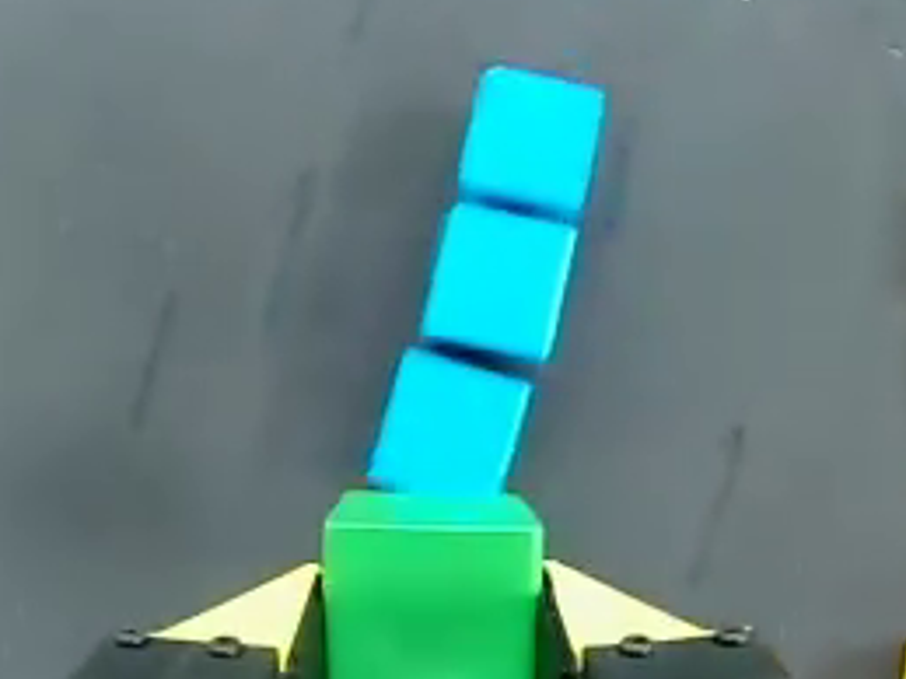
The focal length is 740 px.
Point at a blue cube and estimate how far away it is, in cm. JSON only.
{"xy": [529, 138], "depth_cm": 17.1}
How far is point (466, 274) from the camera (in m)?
0.17
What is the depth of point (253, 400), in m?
0.20
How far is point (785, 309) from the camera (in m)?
0.19
